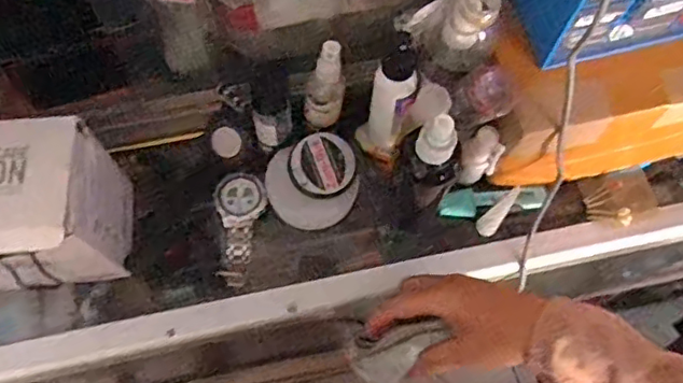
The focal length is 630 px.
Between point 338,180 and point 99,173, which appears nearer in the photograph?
point 99,173

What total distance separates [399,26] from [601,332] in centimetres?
27.5

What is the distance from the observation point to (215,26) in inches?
21.34

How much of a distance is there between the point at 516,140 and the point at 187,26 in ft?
0.979

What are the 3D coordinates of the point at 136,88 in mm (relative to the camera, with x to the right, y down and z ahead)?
(-188, -94, 581)

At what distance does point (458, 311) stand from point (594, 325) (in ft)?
0.314

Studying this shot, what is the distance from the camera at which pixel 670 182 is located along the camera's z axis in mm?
638

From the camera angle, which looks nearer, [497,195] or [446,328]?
[446,328]

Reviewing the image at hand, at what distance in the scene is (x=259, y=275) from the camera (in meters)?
0.746

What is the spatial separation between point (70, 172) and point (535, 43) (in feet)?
1.169

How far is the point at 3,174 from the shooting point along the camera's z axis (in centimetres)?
43.0

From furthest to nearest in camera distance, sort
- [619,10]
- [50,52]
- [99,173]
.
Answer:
1. [50,52]
2. [99,173]
3. [619,10]

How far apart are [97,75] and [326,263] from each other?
0.327m

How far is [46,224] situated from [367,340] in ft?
0.799

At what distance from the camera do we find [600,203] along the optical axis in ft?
1.911

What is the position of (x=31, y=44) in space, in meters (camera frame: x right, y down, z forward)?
(-0.264, -0.125, 0.540)

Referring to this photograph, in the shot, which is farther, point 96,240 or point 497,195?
point 497,195

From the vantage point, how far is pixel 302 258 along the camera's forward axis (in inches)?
29.38

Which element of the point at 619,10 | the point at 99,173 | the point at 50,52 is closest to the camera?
the point at 619,10

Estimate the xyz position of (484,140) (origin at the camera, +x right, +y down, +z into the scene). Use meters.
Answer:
(0.118, -0.042, 0.522)

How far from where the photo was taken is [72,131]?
1.489 feet

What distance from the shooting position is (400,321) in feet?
1.614

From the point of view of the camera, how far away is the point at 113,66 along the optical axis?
0.568 m
